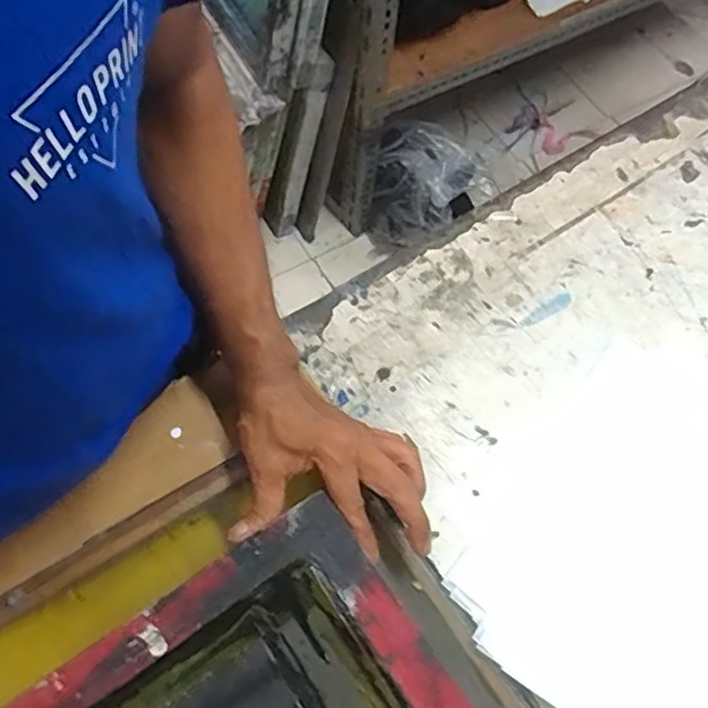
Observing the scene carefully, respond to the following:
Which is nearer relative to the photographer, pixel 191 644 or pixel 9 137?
pixel 9 137

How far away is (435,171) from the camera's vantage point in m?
1.305

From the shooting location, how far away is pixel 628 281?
594mm

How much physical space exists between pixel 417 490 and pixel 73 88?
13.10 inches

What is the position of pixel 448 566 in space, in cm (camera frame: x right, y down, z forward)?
(6.8, 15.3, 47.8)

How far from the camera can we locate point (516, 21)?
1258 millimetres

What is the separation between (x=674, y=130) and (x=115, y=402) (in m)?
0.596

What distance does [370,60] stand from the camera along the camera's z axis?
111.9 cm

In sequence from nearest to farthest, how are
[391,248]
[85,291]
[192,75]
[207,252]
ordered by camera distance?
[85,291] < [192,75] < [207,252] < [391,248]

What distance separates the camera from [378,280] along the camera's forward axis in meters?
0.579

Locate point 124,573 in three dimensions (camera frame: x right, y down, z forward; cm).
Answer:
(-17.8, 17.0, 51.6)

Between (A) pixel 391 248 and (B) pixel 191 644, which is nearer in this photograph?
(B) pixel 191 644

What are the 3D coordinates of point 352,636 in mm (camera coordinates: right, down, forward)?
(-1, 189, 445)

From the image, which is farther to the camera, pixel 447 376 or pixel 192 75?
pixel 447 376

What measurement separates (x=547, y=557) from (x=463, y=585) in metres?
0.069

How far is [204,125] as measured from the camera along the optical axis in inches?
16.51

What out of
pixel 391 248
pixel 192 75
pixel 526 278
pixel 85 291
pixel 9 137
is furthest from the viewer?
pixel 391 248

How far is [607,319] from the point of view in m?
0.574

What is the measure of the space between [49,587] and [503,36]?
1189 mm

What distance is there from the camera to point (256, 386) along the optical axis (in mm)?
467

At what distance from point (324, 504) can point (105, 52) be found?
31.6 centimetres

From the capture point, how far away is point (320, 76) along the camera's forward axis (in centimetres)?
114.5

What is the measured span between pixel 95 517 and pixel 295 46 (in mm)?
839
